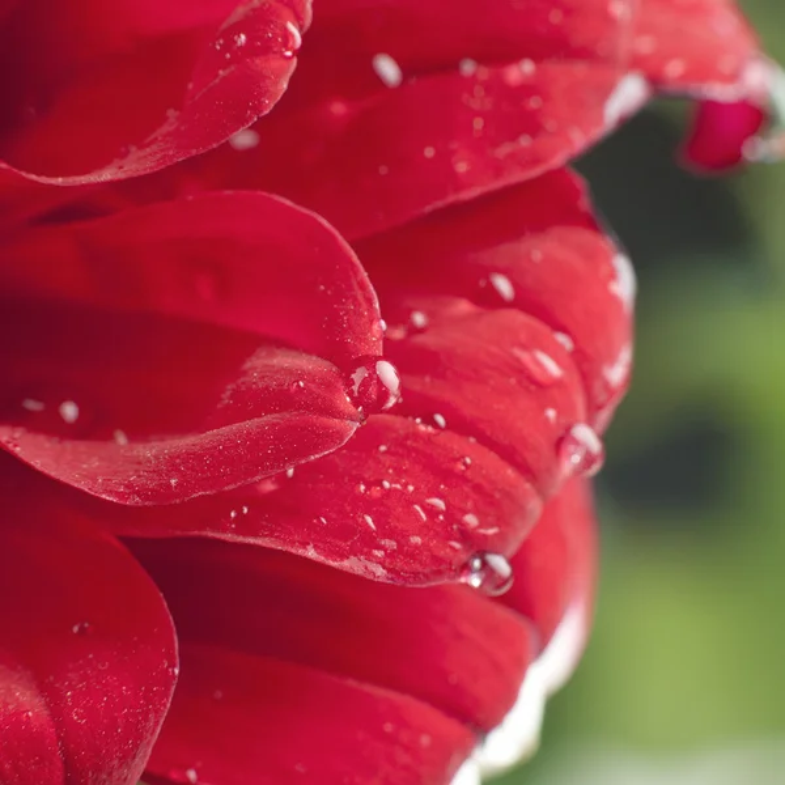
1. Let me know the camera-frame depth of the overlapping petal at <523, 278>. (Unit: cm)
Estimated at 7.6 cm.
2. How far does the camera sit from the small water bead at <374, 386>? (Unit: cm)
Roughly 6.6 cm from the viewpoint.
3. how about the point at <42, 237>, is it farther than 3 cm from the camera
Yep.
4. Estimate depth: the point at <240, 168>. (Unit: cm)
Roughly 7.6 cm.
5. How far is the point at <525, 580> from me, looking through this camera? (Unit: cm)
That's 8.0 cm.
